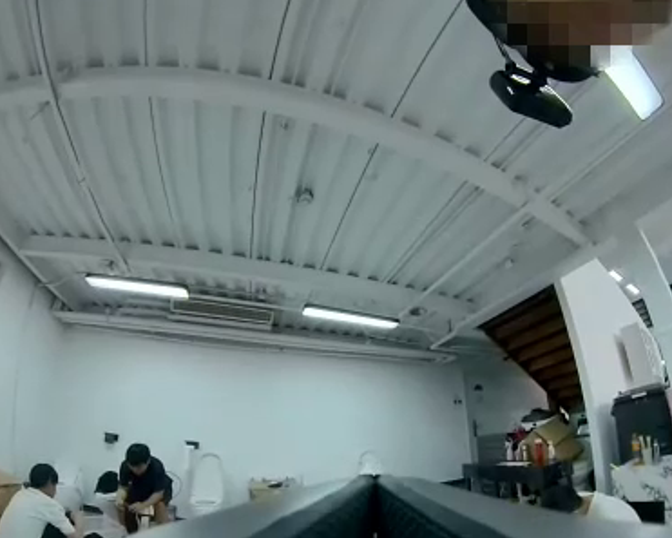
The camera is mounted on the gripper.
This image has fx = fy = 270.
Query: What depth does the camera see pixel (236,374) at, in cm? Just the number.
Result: 352.5
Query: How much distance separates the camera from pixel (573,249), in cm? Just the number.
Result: 208.9
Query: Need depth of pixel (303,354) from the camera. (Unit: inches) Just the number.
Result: 156.0
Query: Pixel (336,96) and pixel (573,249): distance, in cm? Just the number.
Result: 237.9
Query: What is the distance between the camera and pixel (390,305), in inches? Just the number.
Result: 137.9
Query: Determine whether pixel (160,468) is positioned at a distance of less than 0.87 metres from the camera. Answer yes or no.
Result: no
